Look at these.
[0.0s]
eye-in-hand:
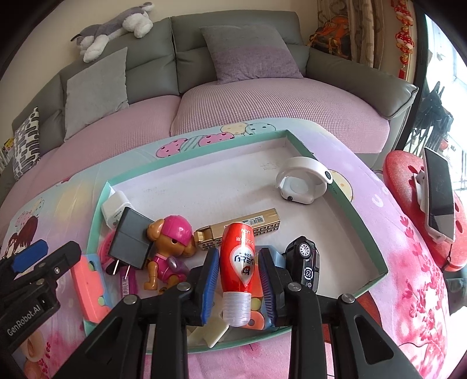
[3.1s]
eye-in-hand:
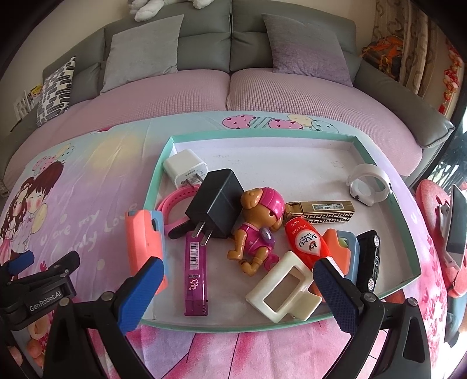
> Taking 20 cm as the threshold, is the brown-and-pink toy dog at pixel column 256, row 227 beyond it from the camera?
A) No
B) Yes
A) No
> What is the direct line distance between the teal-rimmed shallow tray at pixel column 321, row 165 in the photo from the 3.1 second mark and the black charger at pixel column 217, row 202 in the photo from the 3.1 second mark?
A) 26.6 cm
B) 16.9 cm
B) 16.9 cm
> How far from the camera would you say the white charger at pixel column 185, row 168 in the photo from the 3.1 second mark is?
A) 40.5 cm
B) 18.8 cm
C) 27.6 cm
B) 18.8 cm
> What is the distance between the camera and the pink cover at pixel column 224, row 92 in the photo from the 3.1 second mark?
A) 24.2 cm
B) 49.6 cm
B) 49.6 cm
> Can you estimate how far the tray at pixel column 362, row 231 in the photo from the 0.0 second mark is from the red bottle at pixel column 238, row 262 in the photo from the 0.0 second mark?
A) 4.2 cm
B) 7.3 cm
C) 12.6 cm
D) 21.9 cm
C) 12.6 cm
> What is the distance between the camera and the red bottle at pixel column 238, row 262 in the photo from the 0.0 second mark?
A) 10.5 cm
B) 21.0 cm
A) 10.5 cm
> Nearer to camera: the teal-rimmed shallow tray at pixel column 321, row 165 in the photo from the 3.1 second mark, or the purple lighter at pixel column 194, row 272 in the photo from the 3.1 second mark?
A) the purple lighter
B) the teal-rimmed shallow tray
A) the purple lighter
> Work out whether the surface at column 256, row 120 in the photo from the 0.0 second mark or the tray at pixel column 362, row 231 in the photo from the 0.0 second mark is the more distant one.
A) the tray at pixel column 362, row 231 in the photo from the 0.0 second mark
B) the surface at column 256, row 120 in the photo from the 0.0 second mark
B) the surface at column 256, row 120 in the photo from the 0.0 second mark
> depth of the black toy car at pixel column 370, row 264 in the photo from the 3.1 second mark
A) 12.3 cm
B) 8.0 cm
A) 12.3 cm
